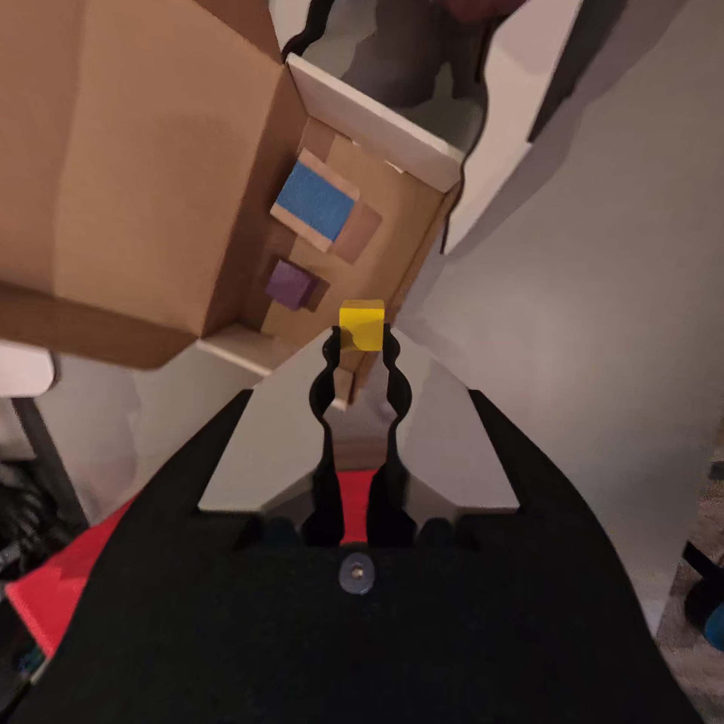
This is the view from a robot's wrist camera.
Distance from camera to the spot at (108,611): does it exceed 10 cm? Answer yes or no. no
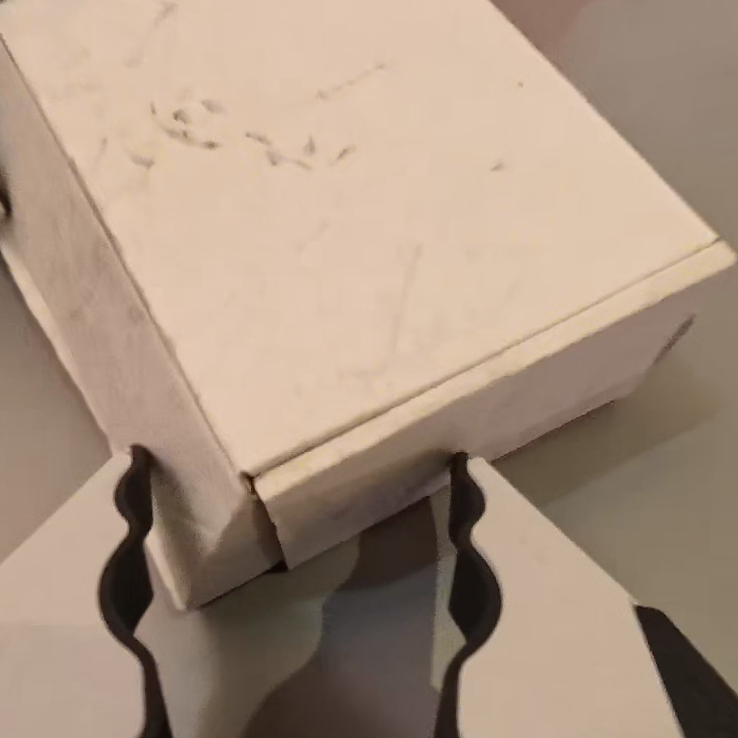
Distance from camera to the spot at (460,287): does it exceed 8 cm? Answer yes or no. yes
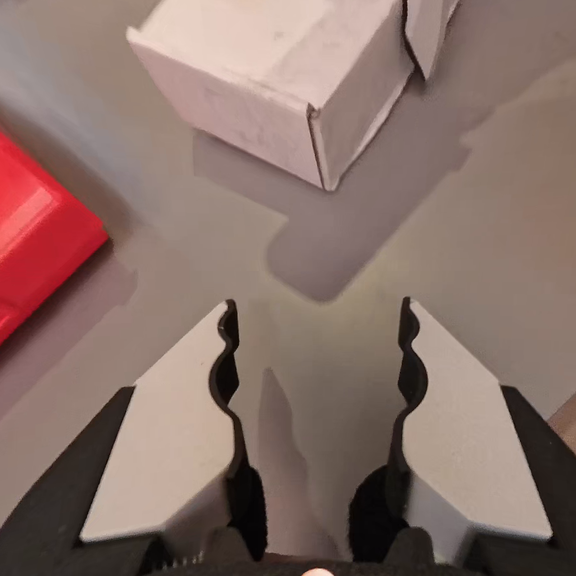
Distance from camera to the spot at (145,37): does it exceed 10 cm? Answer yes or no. yes
